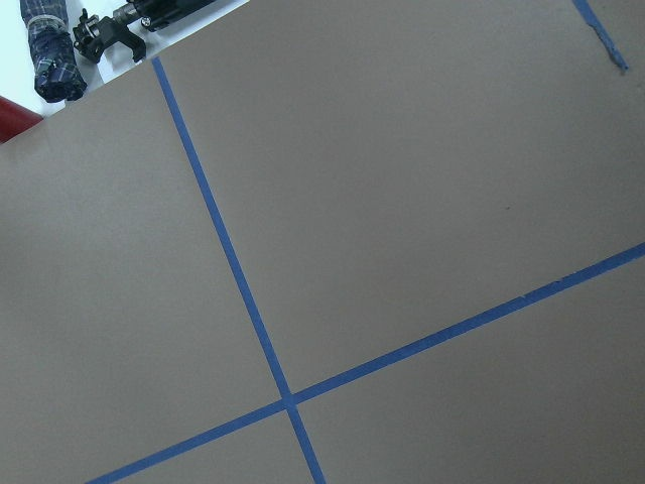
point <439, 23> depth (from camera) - 18 inches
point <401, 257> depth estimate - 17 inches
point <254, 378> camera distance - 18 inches
